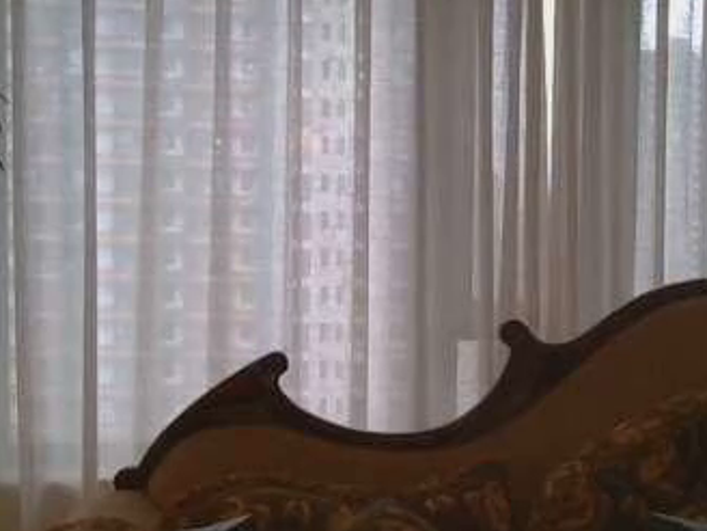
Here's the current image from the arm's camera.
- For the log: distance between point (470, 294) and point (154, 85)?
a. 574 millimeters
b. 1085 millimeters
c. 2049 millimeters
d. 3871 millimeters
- b
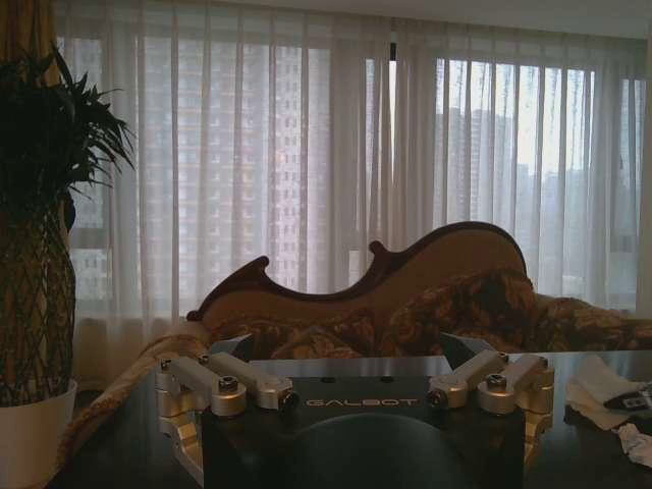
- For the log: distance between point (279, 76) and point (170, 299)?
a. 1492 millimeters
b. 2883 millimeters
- a
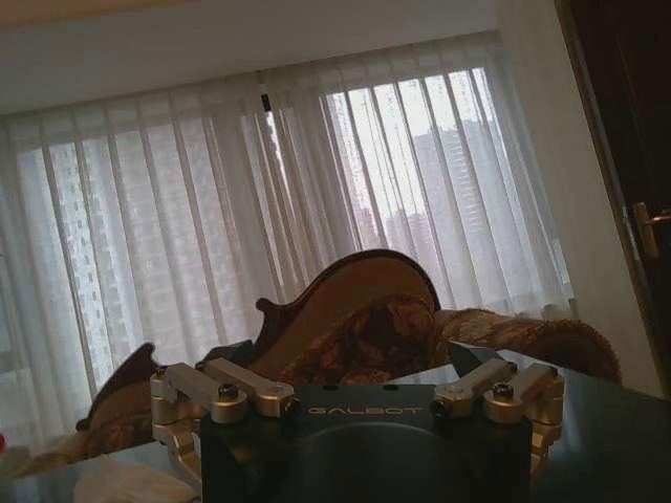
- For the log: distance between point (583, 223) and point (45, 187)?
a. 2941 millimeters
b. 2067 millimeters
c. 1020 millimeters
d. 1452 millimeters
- a
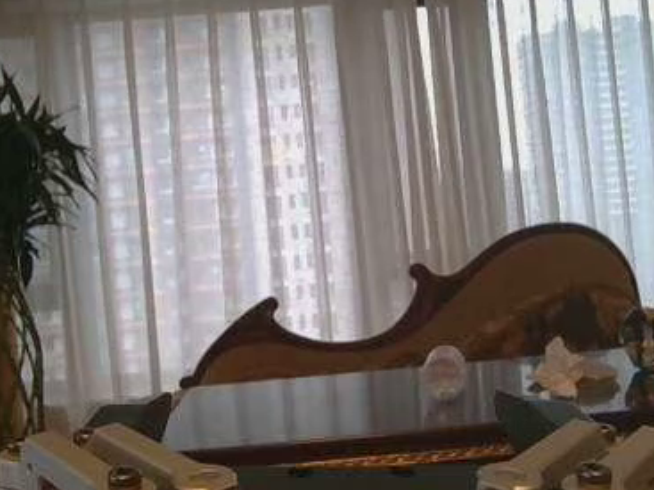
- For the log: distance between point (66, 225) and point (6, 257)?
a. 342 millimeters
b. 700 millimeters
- b
